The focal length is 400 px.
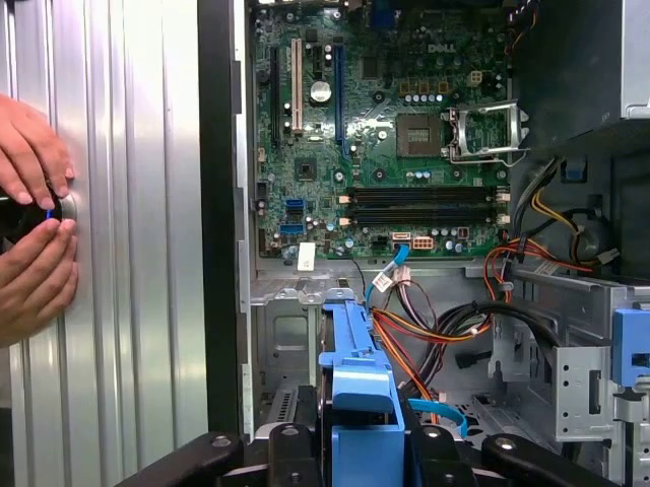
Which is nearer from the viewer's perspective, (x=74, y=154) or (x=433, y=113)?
(x=433, y=113)

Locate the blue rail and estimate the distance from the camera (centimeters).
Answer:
(361,390), 12.0 centimeters

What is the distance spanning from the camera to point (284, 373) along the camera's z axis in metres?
0.412

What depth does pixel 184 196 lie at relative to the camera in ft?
1.351

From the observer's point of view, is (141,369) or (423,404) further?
(141,369)

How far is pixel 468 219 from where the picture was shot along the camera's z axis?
1.270 ft

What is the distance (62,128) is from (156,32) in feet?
0.453

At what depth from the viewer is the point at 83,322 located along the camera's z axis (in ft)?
1.374

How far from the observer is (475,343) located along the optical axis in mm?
408

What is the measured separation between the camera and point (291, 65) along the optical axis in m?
0.381

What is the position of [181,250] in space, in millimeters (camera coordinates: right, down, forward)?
(-149, 1, 414)

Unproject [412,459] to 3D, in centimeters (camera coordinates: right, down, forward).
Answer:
(2.3, 5.6, 10.5)

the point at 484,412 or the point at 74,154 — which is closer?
the point at 484,412

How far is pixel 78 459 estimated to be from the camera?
42.4 centimetres

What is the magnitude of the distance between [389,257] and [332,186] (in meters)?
0.090

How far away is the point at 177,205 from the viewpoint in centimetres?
41.2

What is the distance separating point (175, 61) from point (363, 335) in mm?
366

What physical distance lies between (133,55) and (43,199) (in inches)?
6.66
